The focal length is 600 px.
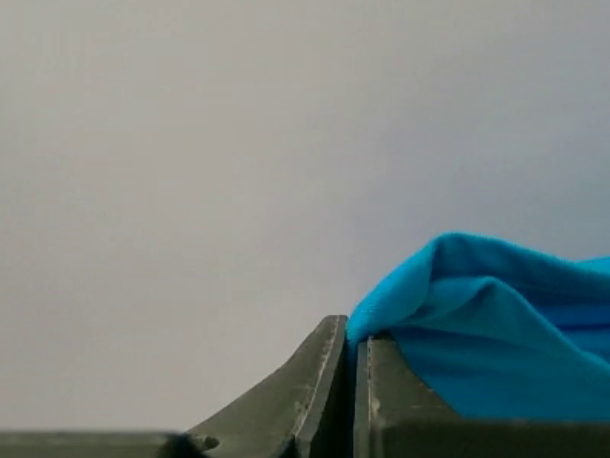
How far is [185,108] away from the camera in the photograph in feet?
1.102

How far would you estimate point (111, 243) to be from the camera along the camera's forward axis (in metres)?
0.369

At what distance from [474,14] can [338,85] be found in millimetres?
75

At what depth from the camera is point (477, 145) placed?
12.00 inches

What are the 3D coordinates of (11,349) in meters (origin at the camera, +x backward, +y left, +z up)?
(-0.408, 0.190, -0.079)

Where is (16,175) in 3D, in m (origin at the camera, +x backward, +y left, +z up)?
(-0.372, 0.167, 0.030)

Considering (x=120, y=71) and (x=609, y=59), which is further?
(x=120, y=71)

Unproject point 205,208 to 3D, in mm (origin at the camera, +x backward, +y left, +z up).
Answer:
(-349, 55, 11)

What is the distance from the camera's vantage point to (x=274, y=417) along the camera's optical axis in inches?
3.36

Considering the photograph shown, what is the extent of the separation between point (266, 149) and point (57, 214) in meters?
0.136

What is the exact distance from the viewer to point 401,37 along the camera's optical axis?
0.984 feet

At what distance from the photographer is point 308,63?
31.4 cm

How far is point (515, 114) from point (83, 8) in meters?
0.231

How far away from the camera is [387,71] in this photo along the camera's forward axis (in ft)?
1.003

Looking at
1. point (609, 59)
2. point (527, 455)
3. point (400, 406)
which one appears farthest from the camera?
point (609, 59)

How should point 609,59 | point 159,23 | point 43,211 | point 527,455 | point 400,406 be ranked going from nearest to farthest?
1. point 527,455
2. point 400,406
3. point 609,59
4. point 159,23
5. point 43,211

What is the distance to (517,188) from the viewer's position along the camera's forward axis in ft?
1.004

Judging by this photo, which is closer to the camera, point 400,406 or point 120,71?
point 400,406

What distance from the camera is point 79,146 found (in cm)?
35.7

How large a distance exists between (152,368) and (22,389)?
3.88 inches

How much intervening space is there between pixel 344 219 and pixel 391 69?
82 millimetres

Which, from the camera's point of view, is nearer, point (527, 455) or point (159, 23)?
point (527, 455)

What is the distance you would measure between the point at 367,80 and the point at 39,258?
0.228m
